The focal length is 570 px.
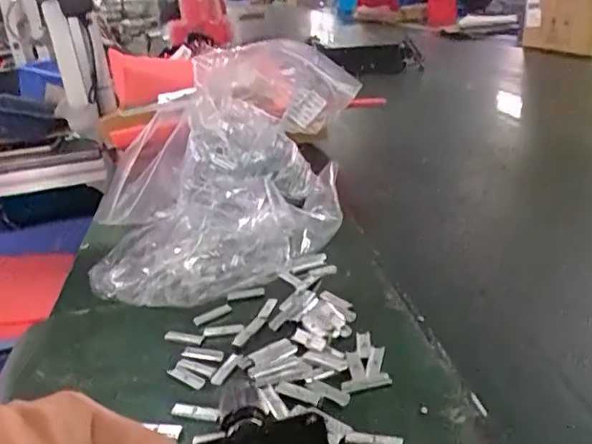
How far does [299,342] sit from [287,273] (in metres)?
0.09

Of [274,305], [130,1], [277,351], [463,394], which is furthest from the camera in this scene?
[130,1]

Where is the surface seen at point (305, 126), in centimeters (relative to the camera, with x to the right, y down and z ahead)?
(1.0, -9.7, 57.9)

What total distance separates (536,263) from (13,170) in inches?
38.33

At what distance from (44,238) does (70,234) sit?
47 mm

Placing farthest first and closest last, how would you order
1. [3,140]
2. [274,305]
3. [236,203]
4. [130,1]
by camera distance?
[130,1] > [3,140] > [236,203] > [274,305]

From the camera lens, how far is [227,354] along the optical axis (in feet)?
1.27

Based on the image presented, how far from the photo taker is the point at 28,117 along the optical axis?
3.175ft

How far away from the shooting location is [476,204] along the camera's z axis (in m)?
1.00

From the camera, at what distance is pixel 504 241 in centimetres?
107.7

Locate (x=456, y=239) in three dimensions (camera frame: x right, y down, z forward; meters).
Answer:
(0.315, 0.034, 1.121)

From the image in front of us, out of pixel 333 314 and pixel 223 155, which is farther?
pixel 223 155

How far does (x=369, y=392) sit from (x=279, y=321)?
100mm

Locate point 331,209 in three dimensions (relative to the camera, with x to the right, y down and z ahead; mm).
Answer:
(30, -11, 490)

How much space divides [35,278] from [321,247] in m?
0.68

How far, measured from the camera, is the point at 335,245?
52.2 centimetres

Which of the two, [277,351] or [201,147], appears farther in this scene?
[201,147]

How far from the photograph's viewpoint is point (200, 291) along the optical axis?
0.47 m

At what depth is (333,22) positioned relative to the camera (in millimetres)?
1991

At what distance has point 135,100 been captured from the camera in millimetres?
916

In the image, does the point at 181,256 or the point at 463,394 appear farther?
the point at 181,256

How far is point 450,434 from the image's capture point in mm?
304

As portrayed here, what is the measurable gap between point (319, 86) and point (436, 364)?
1.055 feet
